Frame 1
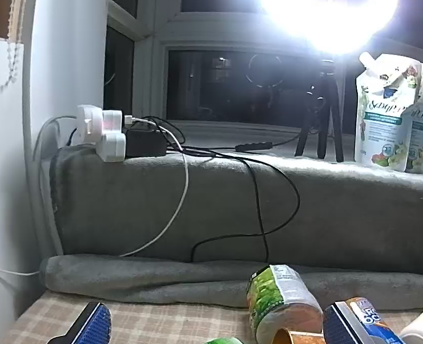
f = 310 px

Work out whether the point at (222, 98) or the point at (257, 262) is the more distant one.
the point at (222, 98)
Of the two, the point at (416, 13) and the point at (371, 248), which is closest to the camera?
the point at (371, 248)
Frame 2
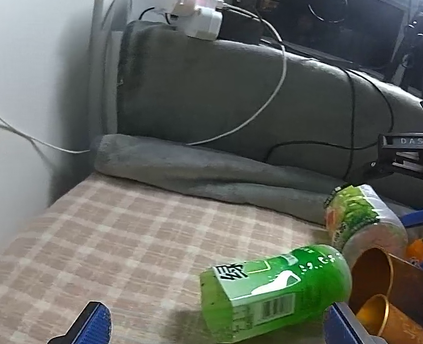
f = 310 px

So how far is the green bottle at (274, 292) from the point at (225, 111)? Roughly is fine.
26 centimeters
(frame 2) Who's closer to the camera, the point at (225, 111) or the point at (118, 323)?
the point at (118, 323)
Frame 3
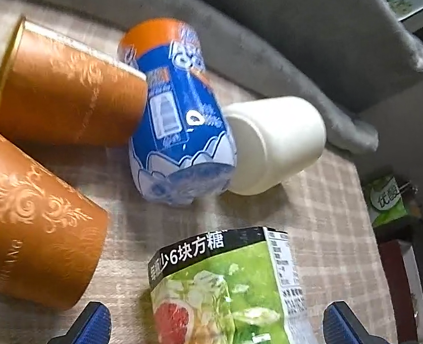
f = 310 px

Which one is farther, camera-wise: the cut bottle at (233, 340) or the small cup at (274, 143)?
the small cup
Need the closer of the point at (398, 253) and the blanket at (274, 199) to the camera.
the blanket at (274, 199)
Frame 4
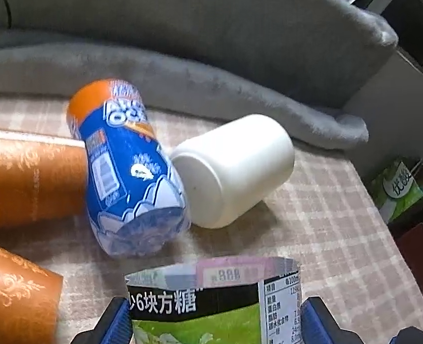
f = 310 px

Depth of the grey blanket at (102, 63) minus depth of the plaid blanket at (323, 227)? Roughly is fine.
-4 centimeters
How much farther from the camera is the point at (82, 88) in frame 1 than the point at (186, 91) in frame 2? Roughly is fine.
21 centimeters
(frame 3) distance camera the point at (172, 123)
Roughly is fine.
17 centimeters
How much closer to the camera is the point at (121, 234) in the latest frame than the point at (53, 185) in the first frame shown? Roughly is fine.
27 centimeters
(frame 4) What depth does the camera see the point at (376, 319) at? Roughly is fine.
26 centimeters
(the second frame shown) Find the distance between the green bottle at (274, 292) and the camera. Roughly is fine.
20 centimeters
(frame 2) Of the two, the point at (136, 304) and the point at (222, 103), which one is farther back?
the point at (222, 103)
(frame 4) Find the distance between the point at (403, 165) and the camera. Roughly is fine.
63 centimeters
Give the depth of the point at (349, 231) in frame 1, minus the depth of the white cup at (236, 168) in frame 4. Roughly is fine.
20 centimeters
